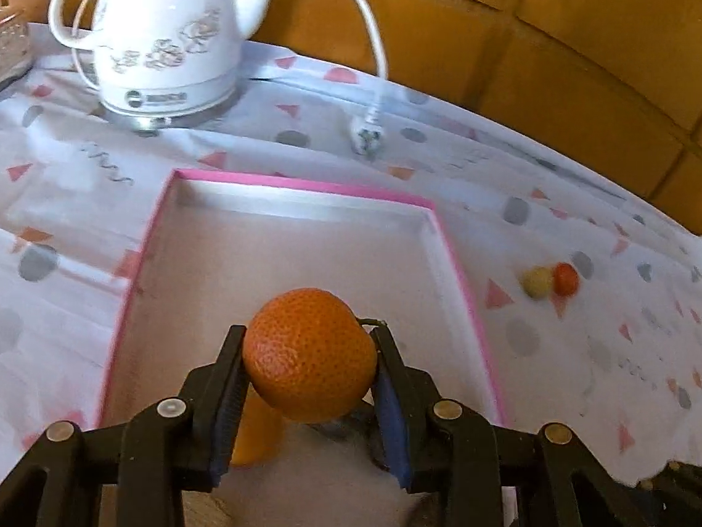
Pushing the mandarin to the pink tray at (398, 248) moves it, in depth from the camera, farther
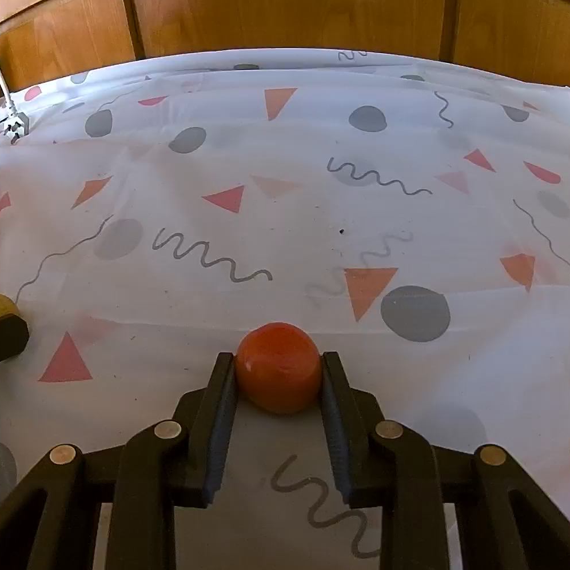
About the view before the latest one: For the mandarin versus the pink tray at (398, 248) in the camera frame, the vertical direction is down.
